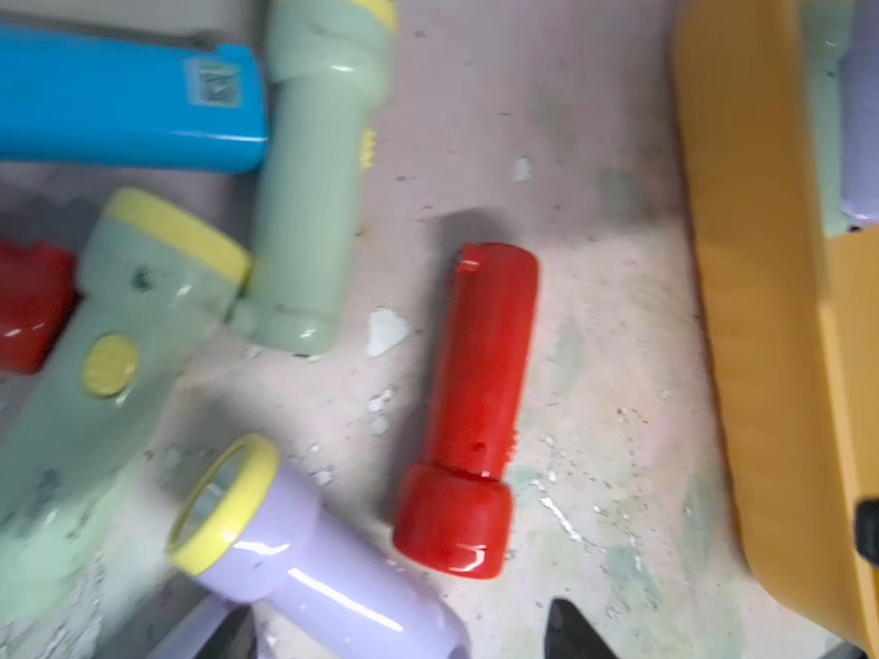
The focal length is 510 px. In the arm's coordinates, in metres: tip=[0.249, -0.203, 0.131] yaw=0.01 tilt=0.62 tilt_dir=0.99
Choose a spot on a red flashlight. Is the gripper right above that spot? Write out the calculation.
Red flashlight: at (463, 409)
Going straight down, the gripper lands at: (310, 487)
Gap right in the image ≈ 0.059 m
Gap up in the image ≈ 0.021 m
Image right, in the arm's axes = (cos(yaw), sin(yaw)) = (cos(0.01), sin(0.01)) = (1.000, 0.010)
Image up, in the arm's axes = (-sin(yaw), cos(yaw)) = (-0.010, 1.000)
Move = gap right × image right + gap up × image up = 0.059 × (1.000, 0.010) + 0.021 × (-0.010, 1.000) = (0.059, 0.022) m
New position = tip + move = (0.249, -0.203) + (0.059, 0.022) = (0.308, -0.181) m
Length of the move = √(0.059² + 0.022²) = 0.063 m
Lined up (within 0.02 m)? 0.063 ≥ 0.02, so no
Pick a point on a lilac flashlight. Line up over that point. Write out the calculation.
Lilac flashlight: at (312, 572)
Going straight down, the gripper lands at: (310, 487)
Gap right in the image ≈ 0.001 m
Gap up in the image ≈ -0.026 m
Image right, in the arm's axes = (cos(yaw), sin(yaw)) = (cos(0.01), sin(0.01)) = (1.000, 0.010)
Image up, in the arm's axes = (-sin(yaw), cos(yaw)) = (-0.010, 1.000)
Move = gap right × image right + gap up × image up = 0.001 × (1.000, 0.010) + (-0.026) × (-0.010, 1.000) = (0.001, -0.026) m
New position = tip + move = (0.249, -0.203) + (0.001, -0.026) = (0.250, -0.229) m
Length of the move = √(0.001² + (-0.026)²) = 0.026 m
Lined up before the move (within 0.02 m)? 0.026 ≥ 0.02, so no
